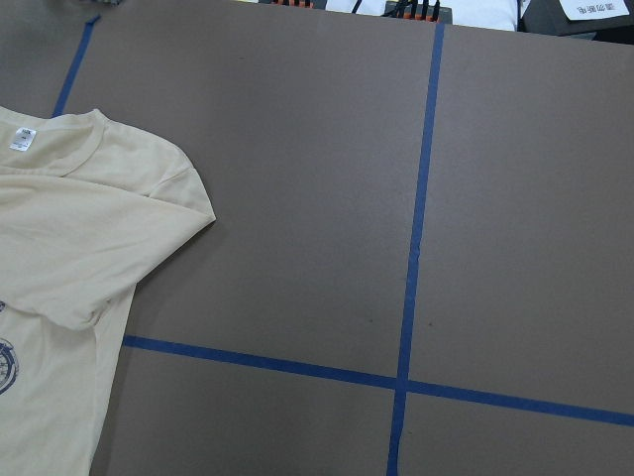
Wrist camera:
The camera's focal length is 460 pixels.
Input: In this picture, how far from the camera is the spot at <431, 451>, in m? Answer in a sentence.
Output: The spot at <431, 451> appears at a camera distance of 0.389 m.
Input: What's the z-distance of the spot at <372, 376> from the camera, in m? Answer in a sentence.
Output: The camera sees the spot at <372, 376> at a depth of 0.408 m.
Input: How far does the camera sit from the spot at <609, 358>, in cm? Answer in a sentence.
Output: From where the picture was taken, the spot at <609, 358> is about 40.9 cm away.
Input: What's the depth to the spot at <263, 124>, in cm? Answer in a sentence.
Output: The distance between the lens and the spot at <263, 124> is 48.9 cm.
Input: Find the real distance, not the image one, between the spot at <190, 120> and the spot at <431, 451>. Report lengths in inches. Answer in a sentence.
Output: The spot at <190, 120> and the spot at <431, 451> sit about 15.7 in from each other.
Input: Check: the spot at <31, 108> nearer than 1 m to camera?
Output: yes
